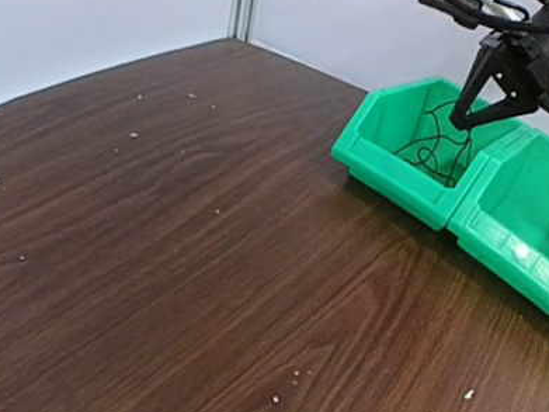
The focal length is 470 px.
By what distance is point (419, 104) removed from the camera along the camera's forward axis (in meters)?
0.473

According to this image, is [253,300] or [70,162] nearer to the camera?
[253,300]

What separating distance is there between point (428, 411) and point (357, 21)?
1.844ft

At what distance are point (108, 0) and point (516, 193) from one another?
0.529 m

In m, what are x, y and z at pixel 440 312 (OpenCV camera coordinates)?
(0.118, 0.073, 0.316)

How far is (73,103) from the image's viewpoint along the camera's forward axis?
47.2cm

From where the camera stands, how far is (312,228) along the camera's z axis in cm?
36.5

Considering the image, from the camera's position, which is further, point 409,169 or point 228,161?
point 228,161

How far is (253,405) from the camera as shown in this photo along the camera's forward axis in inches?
9.22

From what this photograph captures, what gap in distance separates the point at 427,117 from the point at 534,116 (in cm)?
18.6

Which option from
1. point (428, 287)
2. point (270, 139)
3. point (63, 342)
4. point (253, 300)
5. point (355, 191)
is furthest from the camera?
point (270, 139)

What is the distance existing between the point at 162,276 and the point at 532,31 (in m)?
0.348

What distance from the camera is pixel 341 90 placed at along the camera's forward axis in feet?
2.007

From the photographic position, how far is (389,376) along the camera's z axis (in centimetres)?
26.5

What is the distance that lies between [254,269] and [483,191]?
0.187 metres

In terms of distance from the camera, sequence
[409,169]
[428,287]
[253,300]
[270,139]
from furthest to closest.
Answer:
[270,139] → [409,169] → [428,287] → [253,300]

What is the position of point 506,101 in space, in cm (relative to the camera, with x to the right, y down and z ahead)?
(21.3, -10.0, 39.6)

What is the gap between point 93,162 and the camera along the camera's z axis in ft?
1.270

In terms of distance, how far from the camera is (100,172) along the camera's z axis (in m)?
0.378

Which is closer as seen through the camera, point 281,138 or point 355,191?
point 355,191

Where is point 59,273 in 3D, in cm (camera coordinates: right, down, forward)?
(-13.9, 4.2, 28.3)

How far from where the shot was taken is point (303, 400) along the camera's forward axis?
0.796 ft

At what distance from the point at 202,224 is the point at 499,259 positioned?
0.226 metres
